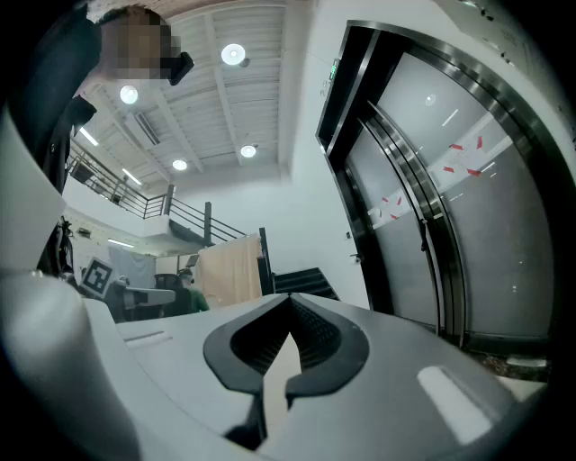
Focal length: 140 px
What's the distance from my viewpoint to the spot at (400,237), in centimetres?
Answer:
Close to 115.4 centimetres.
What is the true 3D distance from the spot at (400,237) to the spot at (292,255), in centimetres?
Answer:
Straight line: 377.0 centimetres.
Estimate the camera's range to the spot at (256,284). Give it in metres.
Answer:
2.304 metres.
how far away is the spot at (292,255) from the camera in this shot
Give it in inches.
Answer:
The spot at (292,255) sits about 184.0 inches away.
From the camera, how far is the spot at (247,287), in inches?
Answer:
Estimated at 92.8 inches.
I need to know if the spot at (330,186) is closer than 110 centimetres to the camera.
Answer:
no
